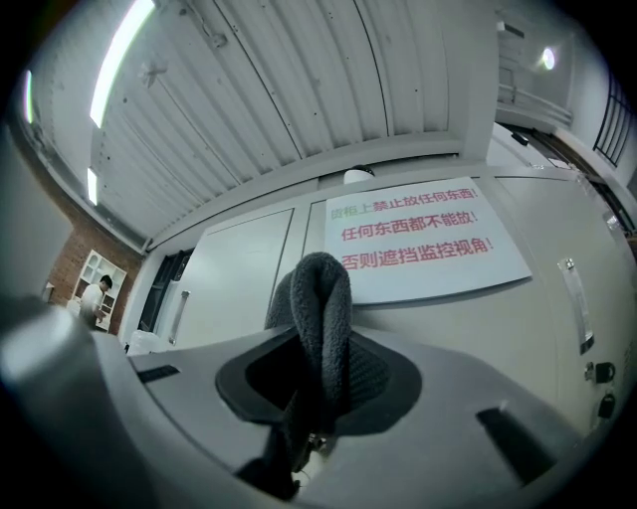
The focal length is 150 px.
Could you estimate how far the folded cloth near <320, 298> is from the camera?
About 9.2cm
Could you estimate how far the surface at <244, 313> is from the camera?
About 16.6cm
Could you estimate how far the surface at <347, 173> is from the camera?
About 28.8cm
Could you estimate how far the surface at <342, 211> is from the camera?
About 19.6cm
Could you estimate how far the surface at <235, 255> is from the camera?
About 23.3cm
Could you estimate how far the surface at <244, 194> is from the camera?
About 131.0cm
